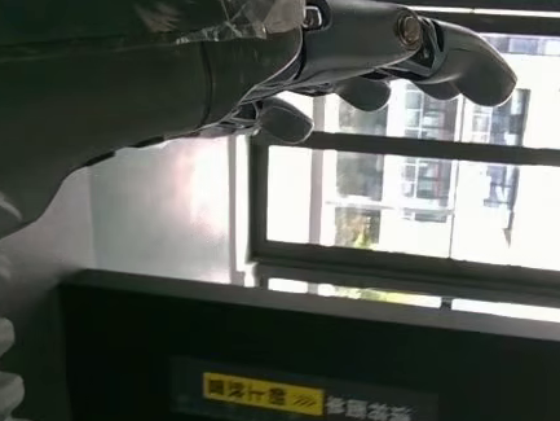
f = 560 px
What's the camera depth reading for the point at <242, 386>?
Answer: Around 16in.
Please tell me the depth of the point at <335, 319> as seen from the camera.
Answer: Maybe 15in.
which is deeper the point at <415, 356> or the point at <131, 395>
Answer: Looks like the point at <131, 395>.
please estimate depth for the point at <195, 318>
Answer: 16in from the camera.
how far is it the point at <131, 395> to the point at <335, 319>
Answer: The distance is about 7in.
Let me check the distance from the point at <316, 399> to the point at <471, 385>.
Answer: That's roughly 4in.
